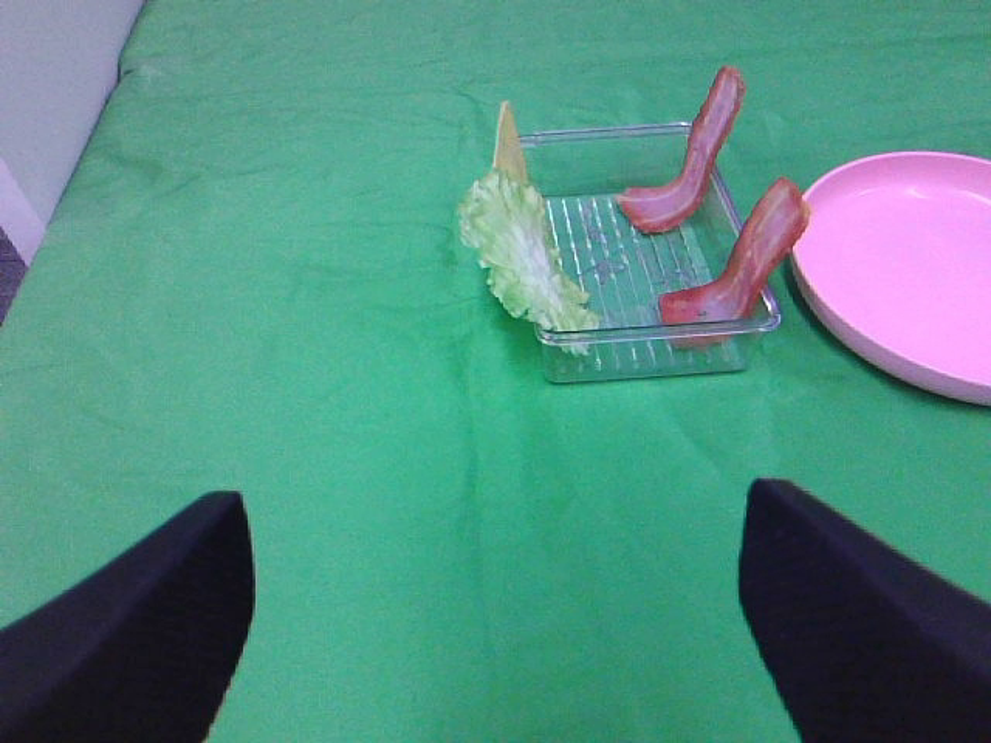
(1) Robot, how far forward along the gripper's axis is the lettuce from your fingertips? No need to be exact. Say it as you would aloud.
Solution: Thirteen inches.
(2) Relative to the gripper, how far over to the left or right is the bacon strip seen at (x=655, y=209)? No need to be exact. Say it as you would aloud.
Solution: Right five inches.
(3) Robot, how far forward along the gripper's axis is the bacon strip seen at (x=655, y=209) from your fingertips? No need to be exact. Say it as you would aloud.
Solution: Seventeen inches.
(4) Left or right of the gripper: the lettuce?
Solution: Right.
